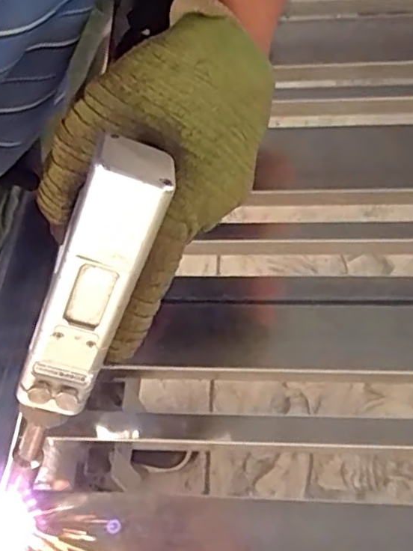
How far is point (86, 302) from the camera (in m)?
0.259
